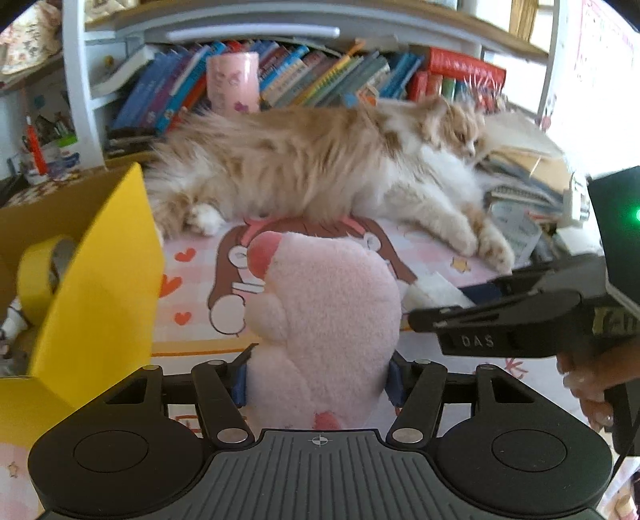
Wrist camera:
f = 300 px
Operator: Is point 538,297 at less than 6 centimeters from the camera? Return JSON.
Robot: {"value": false}
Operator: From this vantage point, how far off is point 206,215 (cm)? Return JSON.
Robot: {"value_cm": 31.7}
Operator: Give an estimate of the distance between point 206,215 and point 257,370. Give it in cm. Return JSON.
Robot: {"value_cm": 25.7}
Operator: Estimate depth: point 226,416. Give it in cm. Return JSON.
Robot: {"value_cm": 6.6}
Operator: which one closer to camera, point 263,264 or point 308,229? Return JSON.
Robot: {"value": "point 263,264"}
